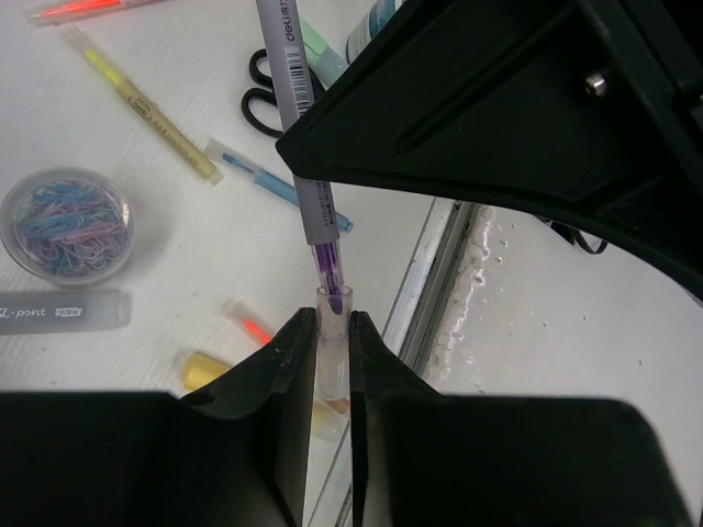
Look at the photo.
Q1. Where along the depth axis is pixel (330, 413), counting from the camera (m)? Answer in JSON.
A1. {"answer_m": 0.318}

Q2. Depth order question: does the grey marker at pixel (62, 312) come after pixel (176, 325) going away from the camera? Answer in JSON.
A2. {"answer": false}

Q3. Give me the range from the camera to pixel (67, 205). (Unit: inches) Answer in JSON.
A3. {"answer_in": 8.7}

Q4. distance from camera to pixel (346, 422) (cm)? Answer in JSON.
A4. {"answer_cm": 32.7}

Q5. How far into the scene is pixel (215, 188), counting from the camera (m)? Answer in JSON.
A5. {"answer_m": 0.292}

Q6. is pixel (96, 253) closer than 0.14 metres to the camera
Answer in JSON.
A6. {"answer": false}

